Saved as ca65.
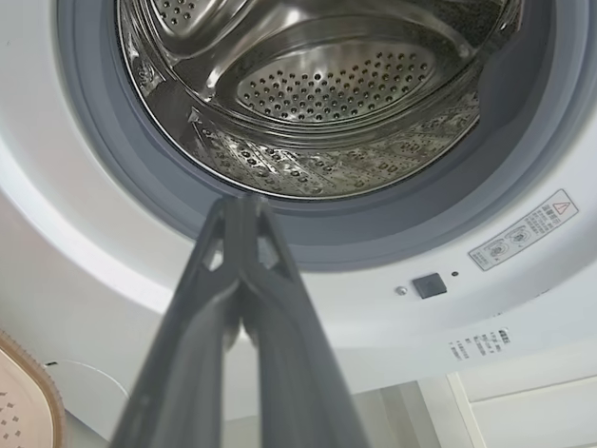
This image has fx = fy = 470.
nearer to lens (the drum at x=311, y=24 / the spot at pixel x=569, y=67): the spot at pixel x=569, y=67
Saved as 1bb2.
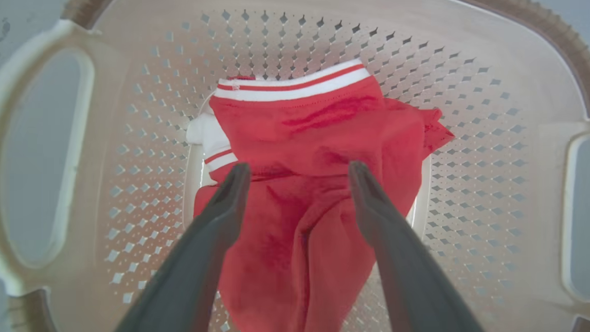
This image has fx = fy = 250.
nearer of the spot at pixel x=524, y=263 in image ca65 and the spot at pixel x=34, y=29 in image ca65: the spot at pixel x=34, y=29 in image ca65
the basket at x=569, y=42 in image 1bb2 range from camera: 0.134m
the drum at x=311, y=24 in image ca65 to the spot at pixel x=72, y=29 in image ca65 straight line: 0.433m
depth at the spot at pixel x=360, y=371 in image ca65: 0.464m
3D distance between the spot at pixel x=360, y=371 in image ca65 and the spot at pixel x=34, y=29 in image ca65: 0.397m
